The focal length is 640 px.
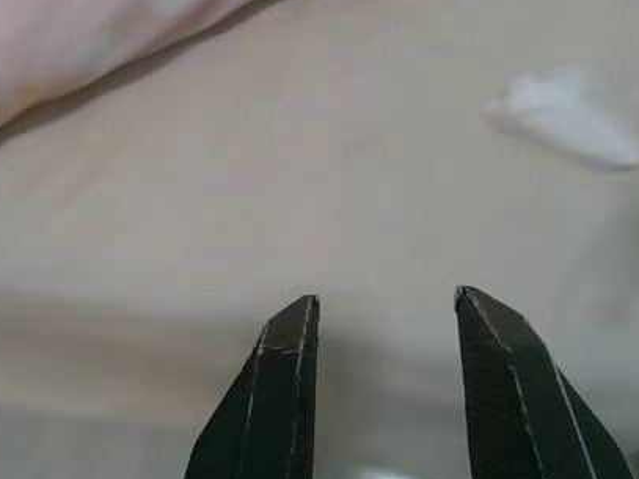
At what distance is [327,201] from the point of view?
0.374m

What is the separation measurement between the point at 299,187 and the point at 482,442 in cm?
29.9

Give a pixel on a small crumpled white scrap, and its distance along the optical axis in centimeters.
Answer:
(569, 115), 35.3 centimeters

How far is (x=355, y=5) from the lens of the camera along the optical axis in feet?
1.349

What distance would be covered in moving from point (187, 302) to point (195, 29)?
0.173 metres

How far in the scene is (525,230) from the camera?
0.346m

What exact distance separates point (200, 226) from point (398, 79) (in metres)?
0.149

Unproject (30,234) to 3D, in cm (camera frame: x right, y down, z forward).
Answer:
(-18.4, -0.3, 40.5)

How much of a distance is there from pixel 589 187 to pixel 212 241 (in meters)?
0.213

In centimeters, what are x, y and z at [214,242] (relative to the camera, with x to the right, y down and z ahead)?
(-6.2, 0.2, 38.0)

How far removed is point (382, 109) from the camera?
0.386 meters

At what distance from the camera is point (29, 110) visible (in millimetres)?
421

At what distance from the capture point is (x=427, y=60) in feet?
1.278

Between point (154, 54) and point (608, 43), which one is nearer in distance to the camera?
point (608, 43)

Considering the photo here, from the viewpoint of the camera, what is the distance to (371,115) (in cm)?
38.5

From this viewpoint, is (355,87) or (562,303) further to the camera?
(355,87)

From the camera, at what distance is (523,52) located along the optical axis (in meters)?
0.378
